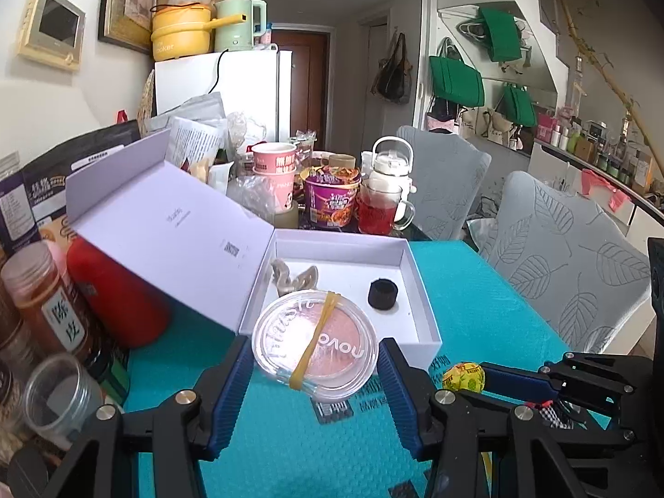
(1) the black cap at (x=383, y=295) how wide
Solution: 4.1 cm
(2) What's the camera's distance to the white box at (x=419, y=325)?
Solution: 34.9 cm
(3) what is distance of the tabletop at (x=489, y=325) to the camera
Solution: 36.5 cm
